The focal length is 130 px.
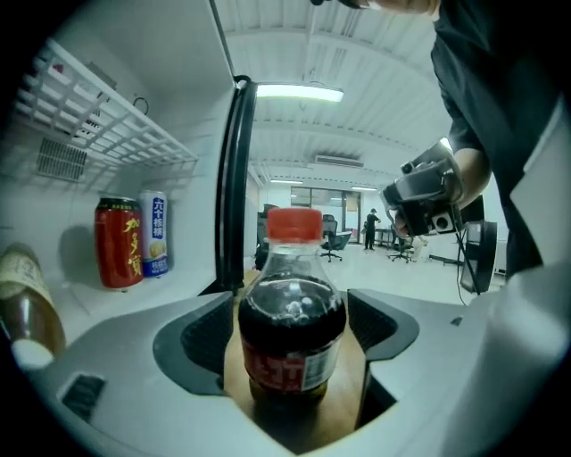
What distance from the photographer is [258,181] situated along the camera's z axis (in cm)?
493.9

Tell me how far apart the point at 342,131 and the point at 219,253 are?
355.8 cm

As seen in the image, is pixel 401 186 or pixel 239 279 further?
pixel 239 279

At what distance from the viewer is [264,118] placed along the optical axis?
2.375 metres

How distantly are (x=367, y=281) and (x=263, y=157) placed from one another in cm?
453.8

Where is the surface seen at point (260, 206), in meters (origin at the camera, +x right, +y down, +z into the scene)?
(-1.083, -0.837, 5.296)

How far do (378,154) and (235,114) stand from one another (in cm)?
474.9

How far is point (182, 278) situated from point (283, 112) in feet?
10.357

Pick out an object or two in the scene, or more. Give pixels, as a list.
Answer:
- small cola bottle (292,330)
- blue-white can (154,235)
- red can (119,240)

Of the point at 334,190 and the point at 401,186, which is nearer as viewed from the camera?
the point at 401,186

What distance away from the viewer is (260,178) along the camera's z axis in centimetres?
507.1

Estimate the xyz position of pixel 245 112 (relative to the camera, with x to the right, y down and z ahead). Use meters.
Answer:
(-0.085, -0.233, 0.216)

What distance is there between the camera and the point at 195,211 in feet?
0.640

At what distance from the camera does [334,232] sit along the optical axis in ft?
12.180

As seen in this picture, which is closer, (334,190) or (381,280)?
(381,280)

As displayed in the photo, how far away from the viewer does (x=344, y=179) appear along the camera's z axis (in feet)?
17.055

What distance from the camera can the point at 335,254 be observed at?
4.433 m

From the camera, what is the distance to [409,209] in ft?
0.407
